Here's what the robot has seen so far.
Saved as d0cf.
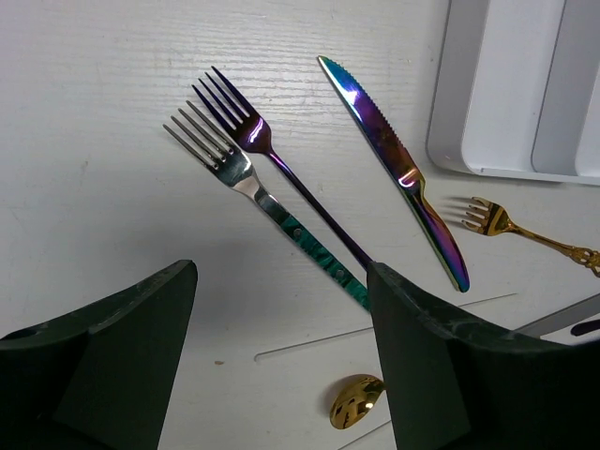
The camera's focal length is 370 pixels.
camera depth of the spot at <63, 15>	21 centimeters
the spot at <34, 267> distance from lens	24 centimeters
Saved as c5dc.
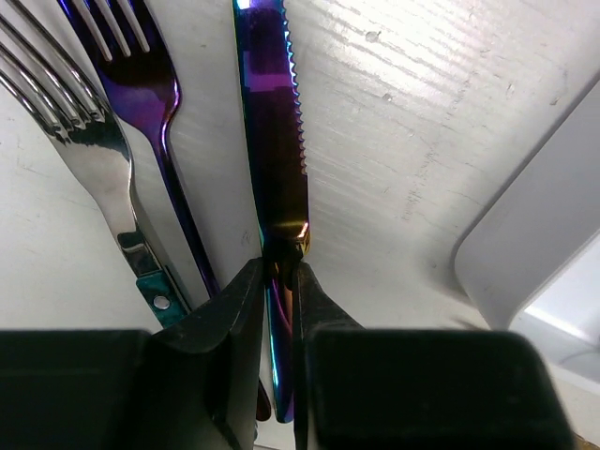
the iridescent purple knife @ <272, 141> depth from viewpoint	12 centimeters
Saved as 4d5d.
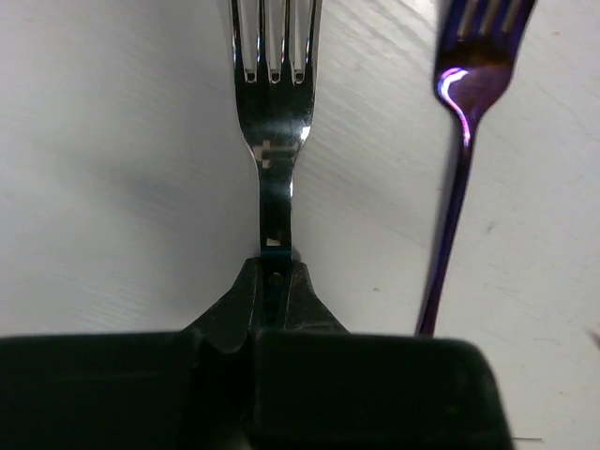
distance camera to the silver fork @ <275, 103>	11 centimeters
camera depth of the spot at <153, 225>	14 centimeters
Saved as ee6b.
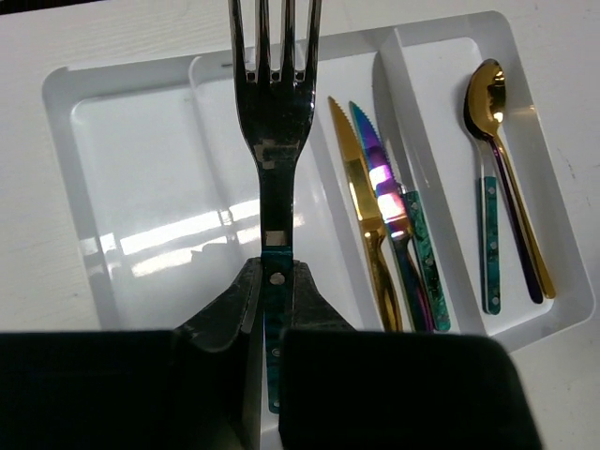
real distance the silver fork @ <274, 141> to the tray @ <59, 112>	21 centimeters
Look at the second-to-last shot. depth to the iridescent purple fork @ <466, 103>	11 centimeters
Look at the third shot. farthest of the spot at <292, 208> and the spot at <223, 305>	The spot at <292, 208>
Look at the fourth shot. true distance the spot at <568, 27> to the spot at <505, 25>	12 centimeters
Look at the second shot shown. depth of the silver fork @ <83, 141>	12 centimeters
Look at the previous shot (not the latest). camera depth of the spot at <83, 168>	13 centimeters
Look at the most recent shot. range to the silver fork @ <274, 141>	12 centimeters
